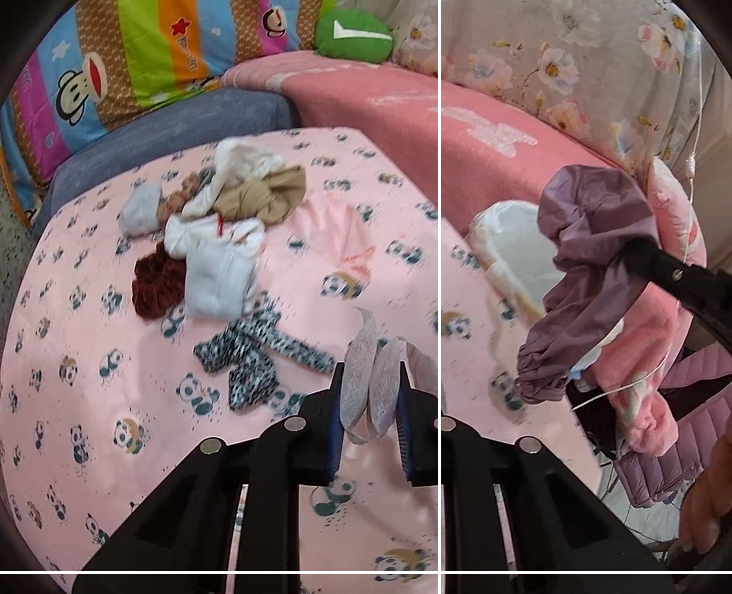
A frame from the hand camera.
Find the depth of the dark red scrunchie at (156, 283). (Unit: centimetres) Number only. 19.2
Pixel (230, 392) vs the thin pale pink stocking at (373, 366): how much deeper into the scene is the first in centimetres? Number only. 6.8
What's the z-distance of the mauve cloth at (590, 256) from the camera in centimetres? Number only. 12.1
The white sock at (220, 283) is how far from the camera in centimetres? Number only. 18.0
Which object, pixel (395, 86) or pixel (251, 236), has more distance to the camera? pixel (395, 86)
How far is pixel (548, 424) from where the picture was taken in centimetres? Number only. 19.1
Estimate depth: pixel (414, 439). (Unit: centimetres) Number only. 7.1
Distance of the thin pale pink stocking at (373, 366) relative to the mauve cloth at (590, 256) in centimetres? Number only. 13.2
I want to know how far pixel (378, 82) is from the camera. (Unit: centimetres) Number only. 59.9
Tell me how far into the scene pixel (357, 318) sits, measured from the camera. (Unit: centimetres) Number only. 22.7
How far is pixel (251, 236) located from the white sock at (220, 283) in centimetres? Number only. 8.0
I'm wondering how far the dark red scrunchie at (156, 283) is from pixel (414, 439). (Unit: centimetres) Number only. 23.9
